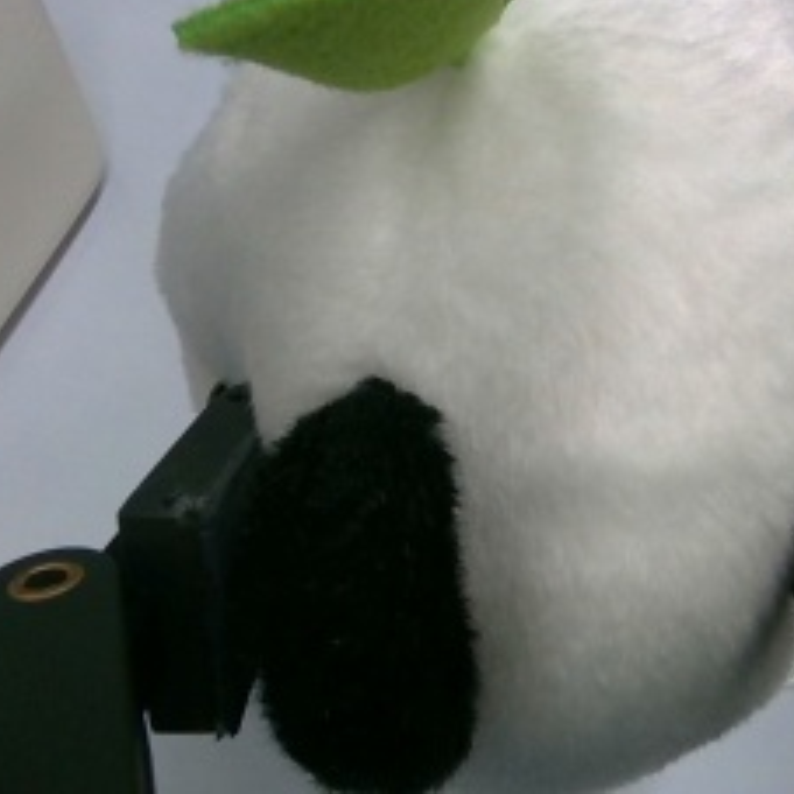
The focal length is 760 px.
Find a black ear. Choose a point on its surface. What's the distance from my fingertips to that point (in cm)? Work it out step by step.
Where the fingertips would meet: pixel (530, 425), depth ≈ 11.4 cm
Black ear: pixel (362, 585), depth ≈ 6.8 cm
Forward = object depth − fingertip depth = 6.8 − 11.4 = -4.6 cm
Right of the fingertips ≈ -1.9 cm
Down from the fingertips ≈ 1.2 cm
Total distance = √(forward² + right² + down²) = √((-4.6)² + (-1.9)² + 1.2²) = 5.1 cm
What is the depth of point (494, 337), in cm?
7.0
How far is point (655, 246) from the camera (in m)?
0.070
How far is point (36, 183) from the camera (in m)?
0.294
